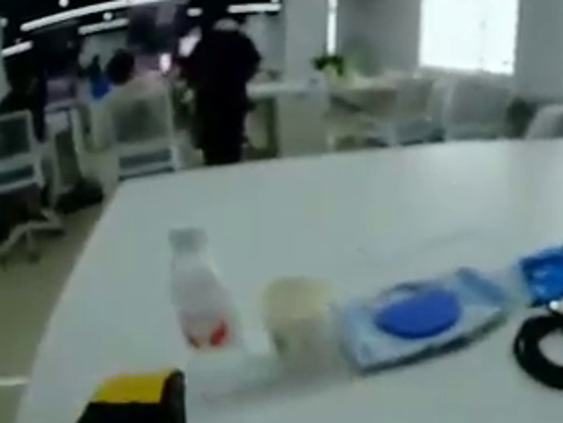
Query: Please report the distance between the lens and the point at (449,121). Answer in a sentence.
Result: The camera is 7.9 ft from the point at (449,121).
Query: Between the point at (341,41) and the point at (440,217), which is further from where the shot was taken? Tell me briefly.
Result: The point at (341,41), by depth.
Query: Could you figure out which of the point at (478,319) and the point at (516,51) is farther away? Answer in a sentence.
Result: The point at (516,51) sits farther back.
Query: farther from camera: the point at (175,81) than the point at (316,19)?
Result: No.
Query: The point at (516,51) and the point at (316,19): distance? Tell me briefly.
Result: approx 11.0 ft
